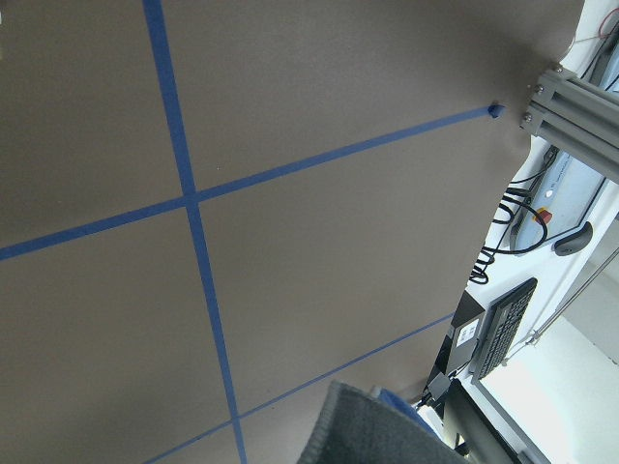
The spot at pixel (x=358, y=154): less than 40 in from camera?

Yes

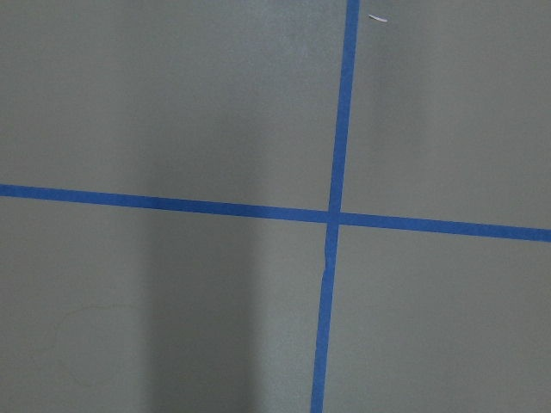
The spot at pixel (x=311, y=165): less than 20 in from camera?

Yes

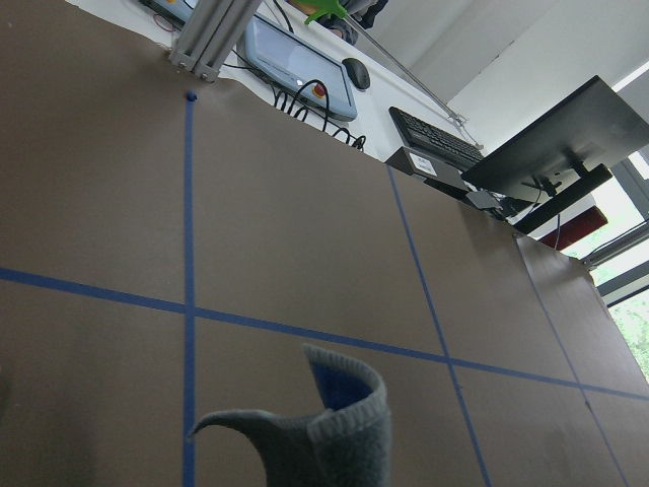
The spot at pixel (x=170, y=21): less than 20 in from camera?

No

